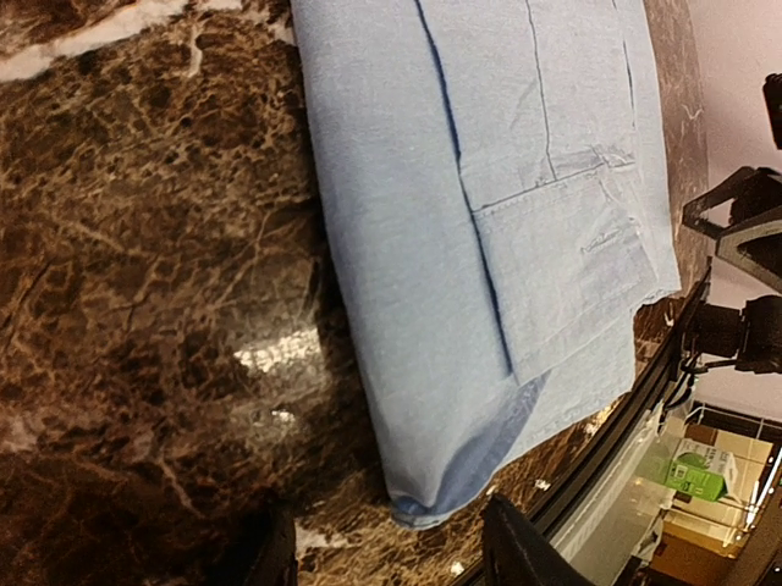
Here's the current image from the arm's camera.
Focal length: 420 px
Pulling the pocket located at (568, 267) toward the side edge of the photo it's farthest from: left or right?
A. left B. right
A
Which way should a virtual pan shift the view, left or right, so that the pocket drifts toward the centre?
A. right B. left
A
